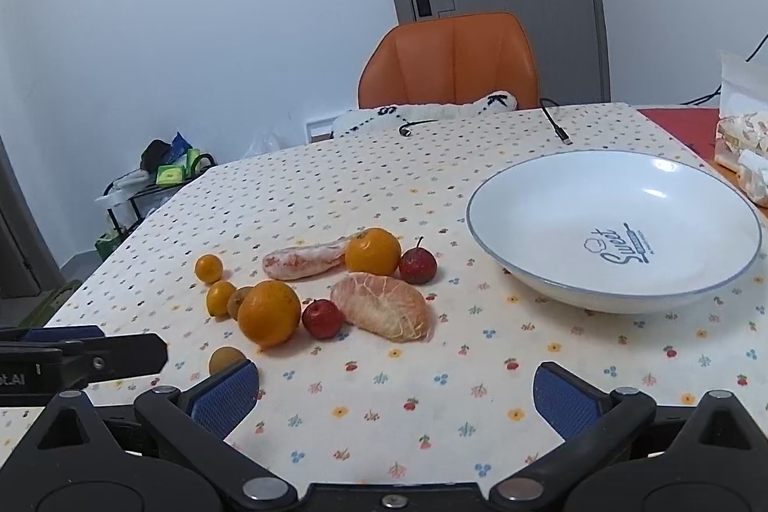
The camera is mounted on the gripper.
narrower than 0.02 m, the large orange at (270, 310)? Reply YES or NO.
NO.

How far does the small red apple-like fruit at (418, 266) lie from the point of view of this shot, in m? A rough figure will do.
0.29 m.

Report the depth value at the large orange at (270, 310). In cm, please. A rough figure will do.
25 cm.

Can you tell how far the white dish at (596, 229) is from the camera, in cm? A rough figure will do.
30 cm.

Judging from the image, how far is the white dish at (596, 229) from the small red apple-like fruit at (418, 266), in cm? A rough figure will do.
14 cm.

